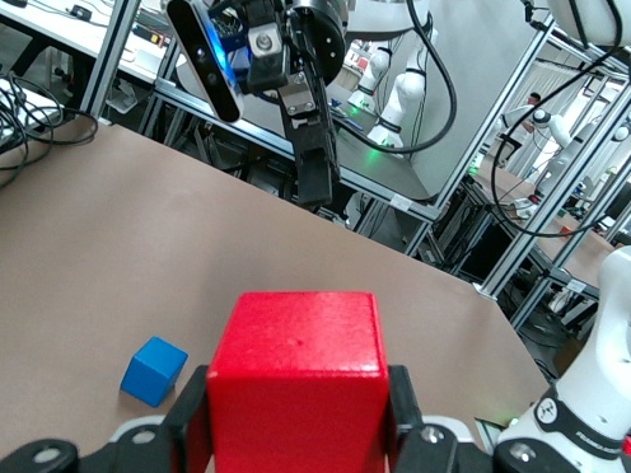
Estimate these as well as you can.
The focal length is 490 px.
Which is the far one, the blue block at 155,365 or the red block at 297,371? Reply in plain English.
In terms of distance to the camera, between the blue block at 155,365 and the red block at 297,371 the larger belongs to the blue block.

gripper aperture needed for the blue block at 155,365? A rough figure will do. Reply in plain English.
The blue block at 155,365 measures 5 centimetres across.

